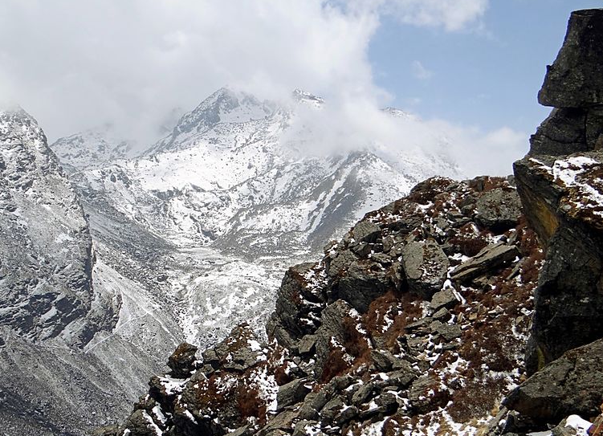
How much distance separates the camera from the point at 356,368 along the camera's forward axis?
29.6 metres

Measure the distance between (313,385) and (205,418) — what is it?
8.78 meters

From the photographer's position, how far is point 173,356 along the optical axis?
43.3m

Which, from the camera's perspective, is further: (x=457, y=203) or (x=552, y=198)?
(x=457, y=203)

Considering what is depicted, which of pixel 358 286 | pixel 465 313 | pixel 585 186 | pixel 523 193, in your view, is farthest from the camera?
pixel 358 286

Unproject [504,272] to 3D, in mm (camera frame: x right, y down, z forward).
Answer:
(12808, 3455, 32027)

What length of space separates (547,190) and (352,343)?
17460 mm

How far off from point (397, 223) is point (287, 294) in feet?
34.9

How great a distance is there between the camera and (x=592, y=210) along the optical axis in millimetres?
17916

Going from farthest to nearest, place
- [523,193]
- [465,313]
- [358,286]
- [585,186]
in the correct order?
[358,286] > [465,313] > [523,193] > [585,186]

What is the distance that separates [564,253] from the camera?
1909 cm

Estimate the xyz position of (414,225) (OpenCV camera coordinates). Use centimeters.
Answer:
(876, 57, 3932)

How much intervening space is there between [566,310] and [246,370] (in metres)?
24.3

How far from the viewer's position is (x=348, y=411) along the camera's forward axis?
84.4 feet

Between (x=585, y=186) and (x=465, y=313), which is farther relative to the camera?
(x=465, y=313)

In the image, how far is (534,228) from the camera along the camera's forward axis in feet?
77.5

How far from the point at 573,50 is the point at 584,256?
777 inches

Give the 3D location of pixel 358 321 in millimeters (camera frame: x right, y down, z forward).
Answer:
(3953, 7190, 34996)

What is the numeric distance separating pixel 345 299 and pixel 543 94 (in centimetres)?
1940

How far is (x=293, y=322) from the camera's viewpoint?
3988 cm

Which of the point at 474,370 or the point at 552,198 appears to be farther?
the point at 474,370

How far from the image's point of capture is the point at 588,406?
50.1 ft

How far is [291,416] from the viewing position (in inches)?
1137
